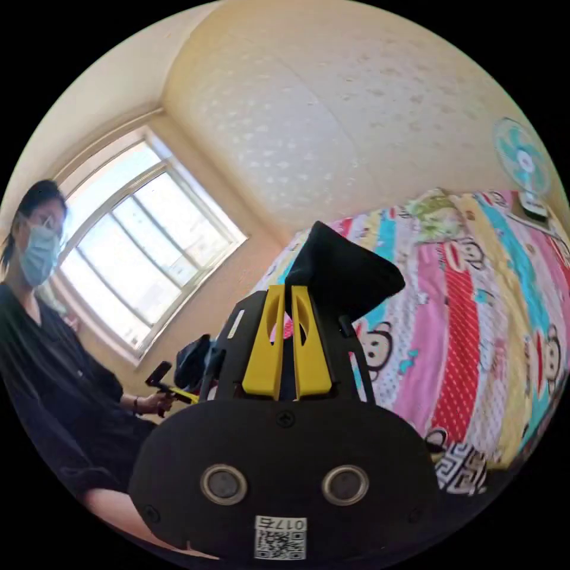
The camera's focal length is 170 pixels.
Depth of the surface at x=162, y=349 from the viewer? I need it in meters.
1.390 m
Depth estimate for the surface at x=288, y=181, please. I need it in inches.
51.9 in
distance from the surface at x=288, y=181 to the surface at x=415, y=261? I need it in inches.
49.3 in
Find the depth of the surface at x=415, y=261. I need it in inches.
23.4 in
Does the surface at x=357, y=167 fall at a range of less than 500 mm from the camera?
no
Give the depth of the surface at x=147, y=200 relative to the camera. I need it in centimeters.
139.4 cm
